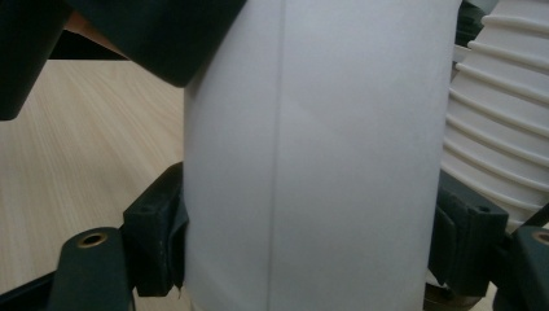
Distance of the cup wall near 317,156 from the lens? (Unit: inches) 2.1 inches from the camera.
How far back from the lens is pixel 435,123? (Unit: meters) Pixel 435,123 sits about 0.061 meters away.
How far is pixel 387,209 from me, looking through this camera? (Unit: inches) Depth: 2.3 inches.
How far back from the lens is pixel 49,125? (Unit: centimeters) Approximately 27.3 centimeters.
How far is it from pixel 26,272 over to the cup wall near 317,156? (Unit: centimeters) About 18.8 centimeters apart.
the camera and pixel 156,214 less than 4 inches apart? Yes
